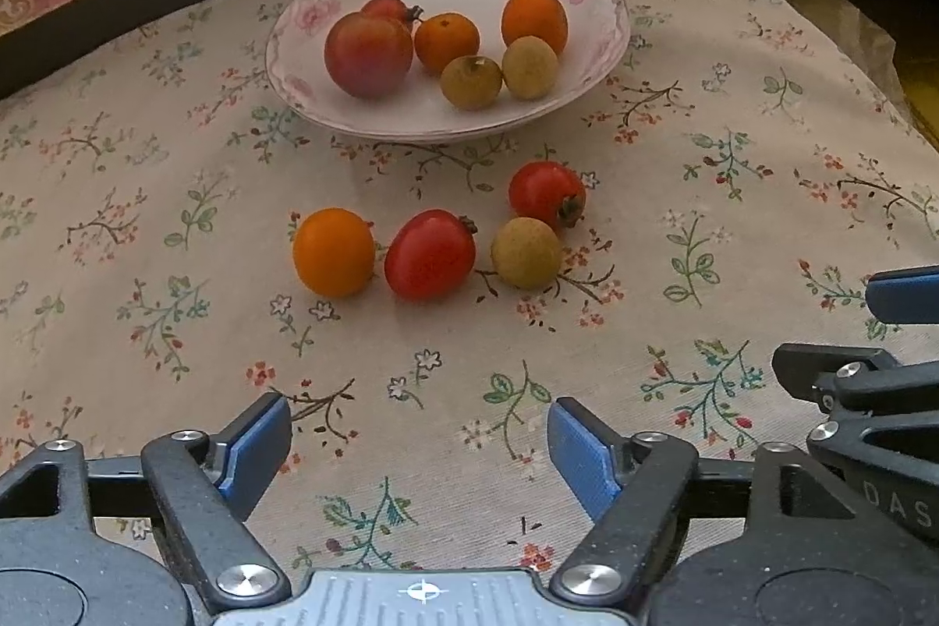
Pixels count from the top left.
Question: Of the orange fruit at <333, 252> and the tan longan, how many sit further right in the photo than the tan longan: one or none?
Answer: None

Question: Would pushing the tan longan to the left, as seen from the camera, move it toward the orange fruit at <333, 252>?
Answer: Yes

